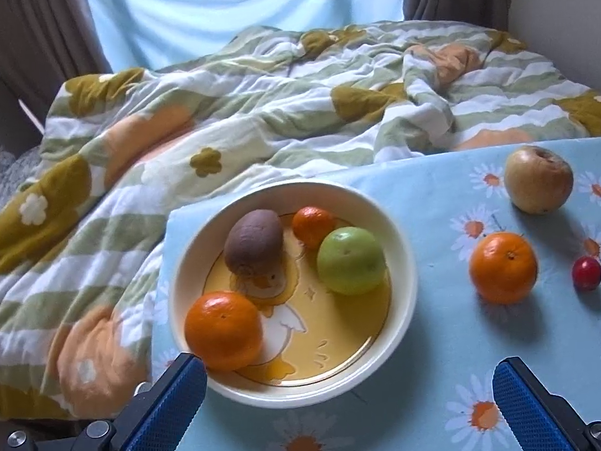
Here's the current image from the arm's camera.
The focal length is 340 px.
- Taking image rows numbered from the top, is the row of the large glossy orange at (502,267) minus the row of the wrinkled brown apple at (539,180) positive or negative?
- Positive.
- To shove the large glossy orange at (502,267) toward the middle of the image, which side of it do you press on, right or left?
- Right.
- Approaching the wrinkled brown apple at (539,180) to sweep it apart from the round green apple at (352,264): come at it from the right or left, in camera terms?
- Left.
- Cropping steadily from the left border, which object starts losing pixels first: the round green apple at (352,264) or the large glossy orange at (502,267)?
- The round green apple.
